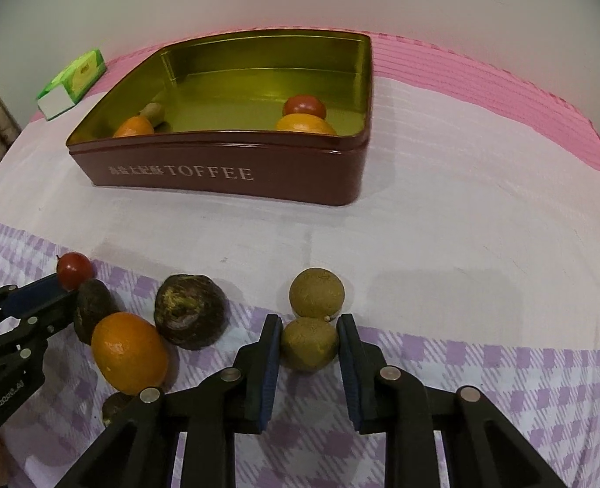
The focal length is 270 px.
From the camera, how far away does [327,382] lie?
0.115 meters

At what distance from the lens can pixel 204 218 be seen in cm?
16.1

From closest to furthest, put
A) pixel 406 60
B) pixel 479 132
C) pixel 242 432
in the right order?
pixel 242 432 → pixel 479 132 → pixel 406 60

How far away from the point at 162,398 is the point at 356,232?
12.6cm

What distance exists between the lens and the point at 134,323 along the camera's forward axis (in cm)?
10.2

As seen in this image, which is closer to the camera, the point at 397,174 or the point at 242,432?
the point at 242,432

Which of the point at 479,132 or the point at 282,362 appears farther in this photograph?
the point at 479,132

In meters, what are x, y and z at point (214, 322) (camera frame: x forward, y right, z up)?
(0.118, -0.040, -0.036)

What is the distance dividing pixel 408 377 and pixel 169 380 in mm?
116

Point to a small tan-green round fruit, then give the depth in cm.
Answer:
[309,345], 10.4 cm

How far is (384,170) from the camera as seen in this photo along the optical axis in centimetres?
17.3

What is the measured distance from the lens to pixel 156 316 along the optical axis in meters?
0.115

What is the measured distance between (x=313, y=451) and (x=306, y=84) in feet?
0.930

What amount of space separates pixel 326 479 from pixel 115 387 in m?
0.109

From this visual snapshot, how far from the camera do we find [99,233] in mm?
163

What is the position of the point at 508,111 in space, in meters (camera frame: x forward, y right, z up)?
(0.218, 0.242, 0.159)

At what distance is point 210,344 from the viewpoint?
12.6 centimetres

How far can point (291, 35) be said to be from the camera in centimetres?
20.9
